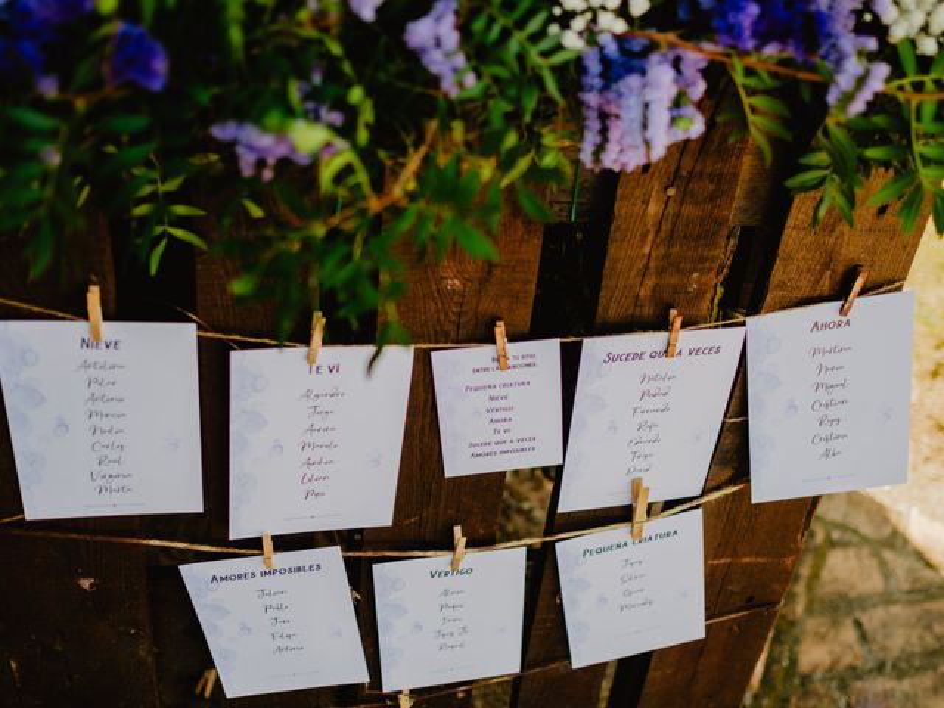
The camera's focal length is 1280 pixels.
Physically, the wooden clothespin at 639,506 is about 4.3 centimeters in length.
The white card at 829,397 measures 11.6 centimeters across.
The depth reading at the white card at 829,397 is 87.4 centimeters.
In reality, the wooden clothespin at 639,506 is 0.9 centimeters wide.
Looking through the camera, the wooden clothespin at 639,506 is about 87.9 centimeters away.
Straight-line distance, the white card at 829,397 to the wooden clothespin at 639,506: 15.0 centimeters.
